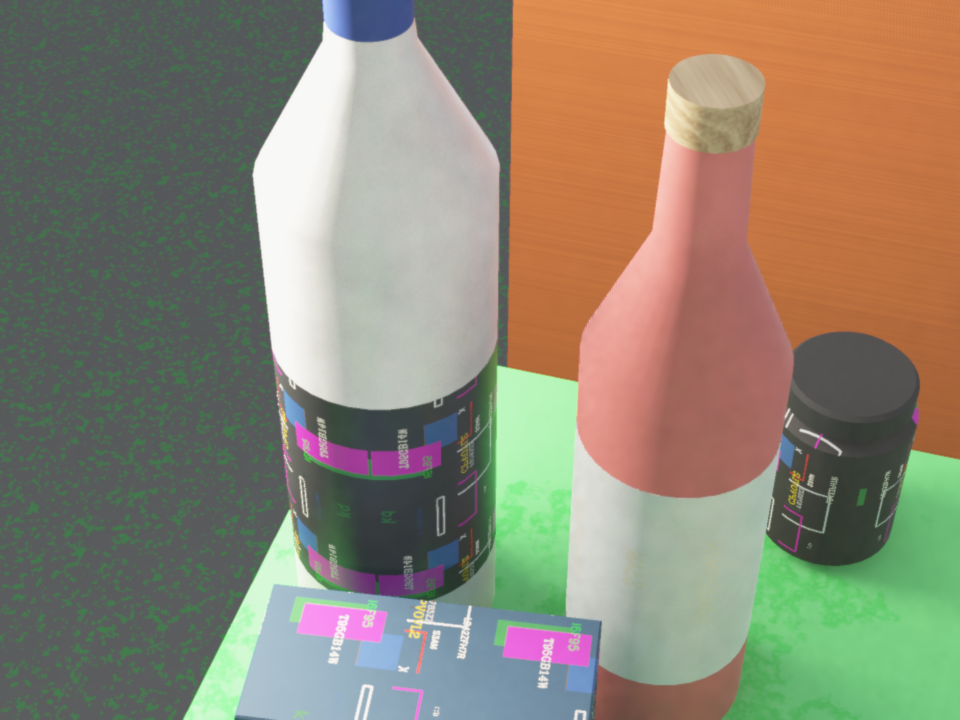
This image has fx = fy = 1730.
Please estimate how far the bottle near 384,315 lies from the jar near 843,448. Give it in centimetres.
23.0 centimeters.

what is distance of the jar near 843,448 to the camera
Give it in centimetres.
73.2 centimeters.

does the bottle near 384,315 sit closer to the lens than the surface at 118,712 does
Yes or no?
Yes.

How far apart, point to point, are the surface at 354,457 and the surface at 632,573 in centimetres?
11.4 centimeters.

